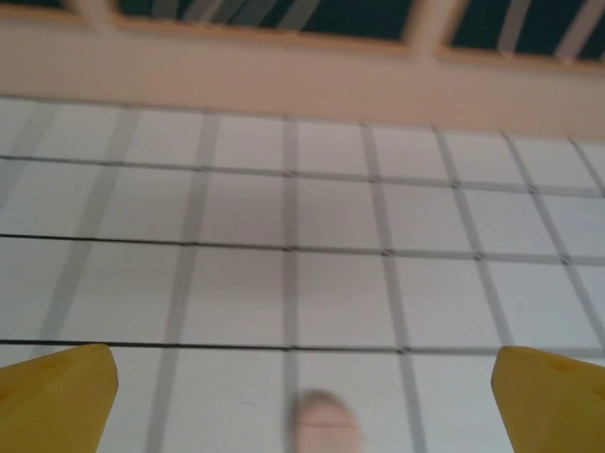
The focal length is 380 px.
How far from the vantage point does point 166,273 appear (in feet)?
1.15

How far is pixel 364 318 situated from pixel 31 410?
0.994 feet

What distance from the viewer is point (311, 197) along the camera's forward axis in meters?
0.42

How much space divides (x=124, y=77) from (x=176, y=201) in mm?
174

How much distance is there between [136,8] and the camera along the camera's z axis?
1.252 feet

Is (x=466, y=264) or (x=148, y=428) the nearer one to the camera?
(x=148, y=428)

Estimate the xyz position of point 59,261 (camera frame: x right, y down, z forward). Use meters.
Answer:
(-0.225, 0.032, 0.346)

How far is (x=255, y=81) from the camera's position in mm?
452

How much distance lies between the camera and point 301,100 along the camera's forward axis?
476mm

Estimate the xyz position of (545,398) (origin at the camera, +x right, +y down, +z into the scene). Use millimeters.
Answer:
(50, 35, 78)

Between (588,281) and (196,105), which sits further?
(196,105)

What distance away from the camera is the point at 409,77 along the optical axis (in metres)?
0.45

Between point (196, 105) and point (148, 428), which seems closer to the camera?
point (148, 428)

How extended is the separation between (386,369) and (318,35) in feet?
1.13

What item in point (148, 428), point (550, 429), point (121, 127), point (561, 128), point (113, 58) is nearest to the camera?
point (550, 429)

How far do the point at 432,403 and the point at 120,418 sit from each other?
0.802ft

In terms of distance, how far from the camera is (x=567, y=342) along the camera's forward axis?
354mm

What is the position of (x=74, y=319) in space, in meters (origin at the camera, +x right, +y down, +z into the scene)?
(-0.194, 0.079, 0.318)

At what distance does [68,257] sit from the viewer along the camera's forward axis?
0.35 metres

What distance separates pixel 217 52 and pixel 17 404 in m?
0.43

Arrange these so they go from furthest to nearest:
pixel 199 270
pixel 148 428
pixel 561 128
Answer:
pixel 561 128, pixel 199 270, pixel 148 428

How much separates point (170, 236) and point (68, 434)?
0.31m

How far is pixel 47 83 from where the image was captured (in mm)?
449
